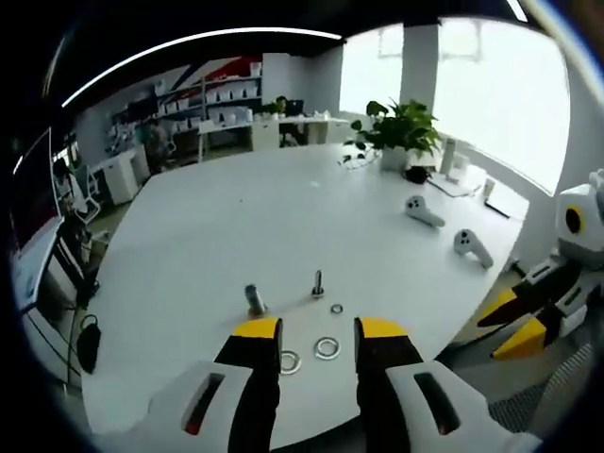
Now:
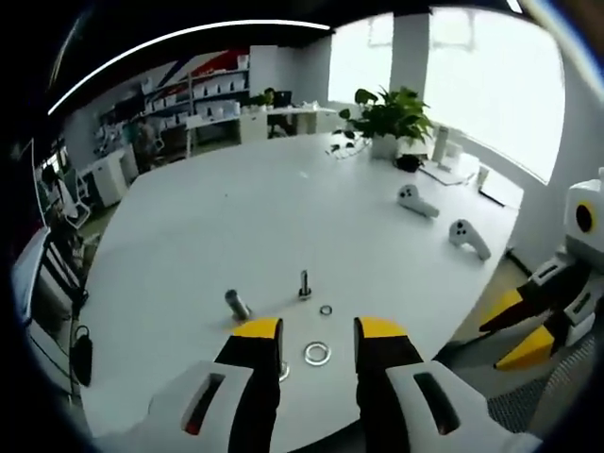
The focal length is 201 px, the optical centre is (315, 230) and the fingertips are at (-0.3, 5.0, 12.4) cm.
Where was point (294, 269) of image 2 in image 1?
[308, 270]
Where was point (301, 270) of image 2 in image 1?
[316, 270]
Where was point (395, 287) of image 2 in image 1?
[402, 290]
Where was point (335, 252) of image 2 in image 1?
[346, 256]
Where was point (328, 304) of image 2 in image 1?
[339, 303]
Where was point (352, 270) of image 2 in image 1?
[362, 273]
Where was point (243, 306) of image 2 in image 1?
[261, 301]
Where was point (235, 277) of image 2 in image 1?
[250, 276]
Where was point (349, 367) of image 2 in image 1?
[351, 366]
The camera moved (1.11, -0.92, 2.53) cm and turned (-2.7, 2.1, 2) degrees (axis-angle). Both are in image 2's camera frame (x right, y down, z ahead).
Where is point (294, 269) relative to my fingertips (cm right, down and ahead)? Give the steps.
Match in image 1: (308, 270)
Lens distortion: small
With the camera's turn undone = (308, 270) rotated by (2.7, -2.1, -2) degrees = (302, 261)
Disparity in x = 302 - 294 = 8 px, too small to triangulate
Estimated depth ≈ 34.5 cm
Right of the camera = (x - centre x) · depth / focal length = (294 - 315) · 34.5 / 201 = -3.6 cm
Down from the camera = (y - centre y) · depth / focal length = (269 - 230) · 34.5 / 201 = 6.7 cm
Offset = (right, down, depth) - fingertips = (-3.6, 6.7, 34.5) - (-0.3, 5.0, 12.4) = (-3.3, 1.7, 22.1) cm
Would the fingertips close on that exact spot? no
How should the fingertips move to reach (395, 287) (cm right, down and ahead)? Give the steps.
Match in image 1: (402, 290)
Lens distortion: too large to triangulate
Estimated depth ≈ 31.7 cm
Right of the camera ≈ 13.9 cm
Down from the camera ≈ 9.8 cm
Offset = (right, down, depth) - fingertips = (13.9, 9.8, 31.7) - (-0.3, 5.0, 12.4) = (14.2, 4.8, 19.3) cm
Would the fingertips close on that exact spot? no
